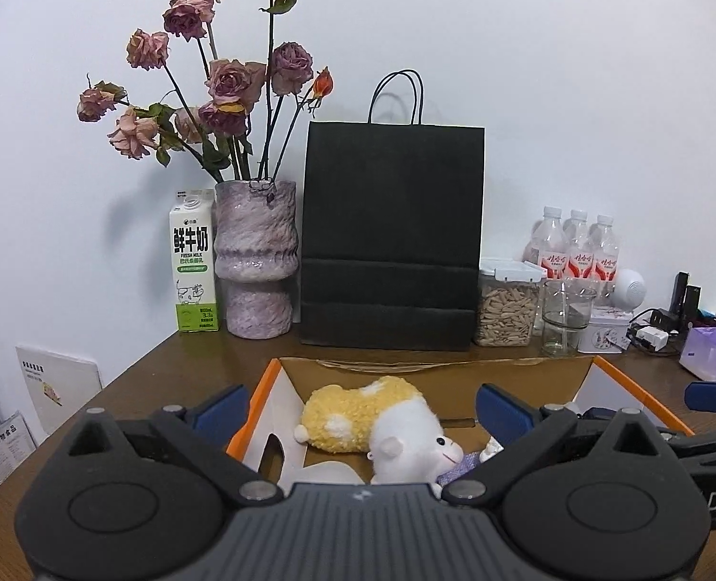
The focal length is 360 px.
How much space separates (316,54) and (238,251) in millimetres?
374

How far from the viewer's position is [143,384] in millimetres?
372

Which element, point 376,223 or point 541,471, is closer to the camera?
point 541,471

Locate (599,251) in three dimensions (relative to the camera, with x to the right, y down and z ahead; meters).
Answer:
(0.438, -0.073, 0.539)

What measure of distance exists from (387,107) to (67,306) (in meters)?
0.86

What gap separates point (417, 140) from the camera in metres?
0.46

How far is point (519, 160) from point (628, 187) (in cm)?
25.9

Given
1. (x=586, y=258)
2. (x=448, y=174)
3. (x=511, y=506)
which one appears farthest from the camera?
(x=586, y=258)

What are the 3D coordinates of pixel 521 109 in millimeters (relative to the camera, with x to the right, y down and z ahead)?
(287, -324, 526)

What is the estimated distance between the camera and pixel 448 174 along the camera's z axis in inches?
18.12

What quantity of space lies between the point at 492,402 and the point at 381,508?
0.272 feet

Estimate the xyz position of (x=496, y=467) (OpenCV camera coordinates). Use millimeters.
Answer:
(29, 38, 65)

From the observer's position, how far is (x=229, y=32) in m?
0.51

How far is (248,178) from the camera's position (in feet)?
1.58

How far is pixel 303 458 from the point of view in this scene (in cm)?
26.6

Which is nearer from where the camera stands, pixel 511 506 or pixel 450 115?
pixel 511 506

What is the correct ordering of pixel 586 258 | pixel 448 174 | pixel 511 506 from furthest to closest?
pixel 586 258
pixel 448 174
pixel 511 506

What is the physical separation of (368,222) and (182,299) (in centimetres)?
32.4

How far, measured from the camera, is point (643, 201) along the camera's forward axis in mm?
541

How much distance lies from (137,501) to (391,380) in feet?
0.84

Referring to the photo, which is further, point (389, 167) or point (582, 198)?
point (582, 198)

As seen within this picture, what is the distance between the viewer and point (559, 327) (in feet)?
1.58

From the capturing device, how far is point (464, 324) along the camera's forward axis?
0.50 meters
